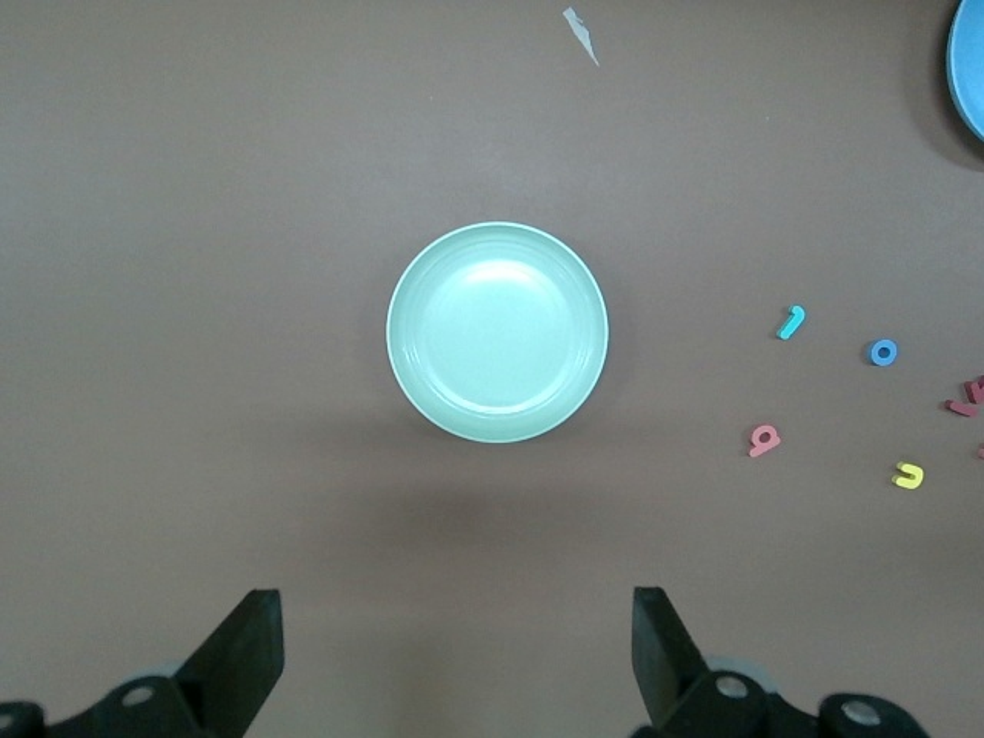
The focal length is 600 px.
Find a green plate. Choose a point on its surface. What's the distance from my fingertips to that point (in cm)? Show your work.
Where the fingertips would meet: at (459, 601), depth ≈ 16.4 cm
Green plate: at (497, 323), depth ≈ 55.0 cm
Forward = object depth − fingertip depth = 55.0 − 16.4 = 38.6 cm
Right of the fingertips ≈ 1.1 cm
Down from the fingertips ≈ -11.0 cm
Distance = √(forward² + right² + down²) = √(38.6² + 1.1² + (-11.0)²) = 40.2 cm
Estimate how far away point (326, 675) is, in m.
0.606
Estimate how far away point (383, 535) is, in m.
0.585
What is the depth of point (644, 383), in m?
0.567
